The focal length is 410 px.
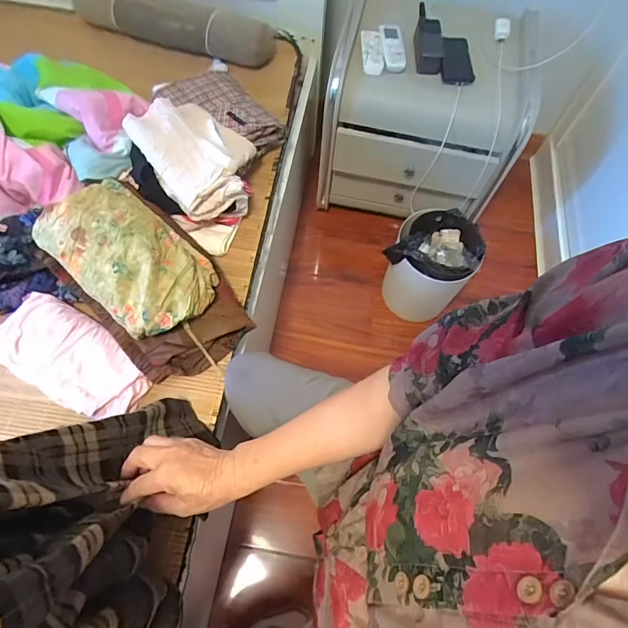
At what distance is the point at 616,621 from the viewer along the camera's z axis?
0.171 m

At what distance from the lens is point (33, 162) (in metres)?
0.679

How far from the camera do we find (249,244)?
2.647ft

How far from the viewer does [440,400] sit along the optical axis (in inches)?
11.40

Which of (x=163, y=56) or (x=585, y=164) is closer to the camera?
(x=163, y=56)

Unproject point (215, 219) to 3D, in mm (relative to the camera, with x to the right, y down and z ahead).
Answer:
(-187, -179, 781)

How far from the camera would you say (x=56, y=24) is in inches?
44.34

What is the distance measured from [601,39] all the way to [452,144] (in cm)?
50.2

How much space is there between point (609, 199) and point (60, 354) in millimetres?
1803

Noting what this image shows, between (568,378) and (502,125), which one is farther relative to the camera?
(502,125)

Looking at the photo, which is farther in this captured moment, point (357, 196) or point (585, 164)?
point (585, 164)

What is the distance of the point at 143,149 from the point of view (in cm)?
73.0

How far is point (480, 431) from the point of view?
0.268 metres

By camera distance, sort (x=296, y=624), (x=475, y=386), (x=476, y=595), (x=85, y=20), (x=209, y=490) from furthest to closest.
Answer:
(x=85, y=20), (x=296, y=624), (x=209, y=490), (x=475, y=386), (x=476, y=595)

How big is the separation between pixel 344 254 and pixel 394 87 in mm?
468

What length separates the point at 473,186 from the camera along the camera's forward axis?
1.096 metres

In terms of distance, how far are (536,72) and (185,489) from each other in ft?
3.730

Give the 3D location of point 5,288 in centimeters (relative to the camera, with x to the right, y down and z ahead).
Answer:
(-52.4, -4.2, 70.1)

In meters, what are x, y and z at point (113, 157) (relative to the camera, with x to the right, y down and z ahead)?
(-0.354, -0.276, 0.729)

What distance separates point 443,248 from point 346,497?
0.802 metres

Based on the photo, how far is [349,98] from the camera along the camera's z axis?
0.958 metres

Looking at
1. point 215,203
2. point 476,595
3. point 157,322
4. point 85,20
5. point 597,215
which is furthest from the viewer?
point 597,215

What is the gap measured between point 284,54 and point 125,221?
66.7 cm
